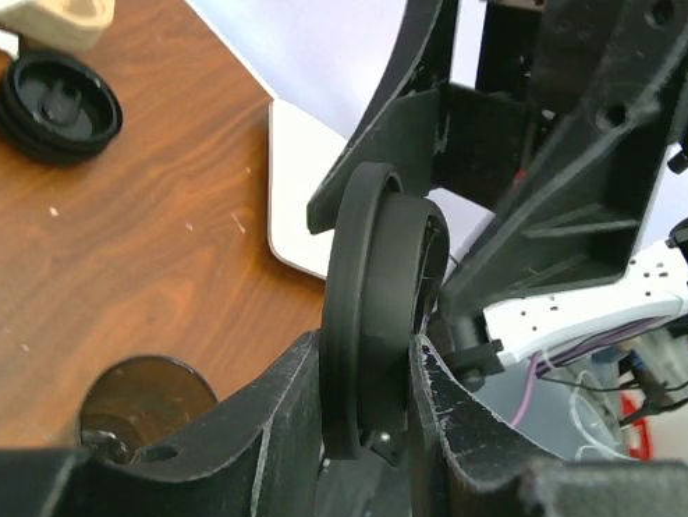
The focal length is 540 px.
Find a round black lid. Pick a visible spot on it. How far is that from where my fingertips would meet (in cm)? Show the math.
Where the fingertips would meet: at (364, 339), depth ≈ 14.8 cm
Round black lid: at (56, 112), depth ≈ 44.2 cm
Forward = object depth - fingertip depth = 44.2 - 14.8 = 29.4 cm
Right of the fingertips ≈ -27.0 cm
Down from the fingertips ≈ -13.7 cm
Distance = √(forward² + right² + down²) = √(29.4² + (-27.0)² + (-13.7)²) = 42.2 cm
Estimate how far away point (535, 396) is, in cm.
86.5
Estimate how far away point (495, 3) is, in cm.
22.5
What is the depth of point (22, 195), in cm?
42.2
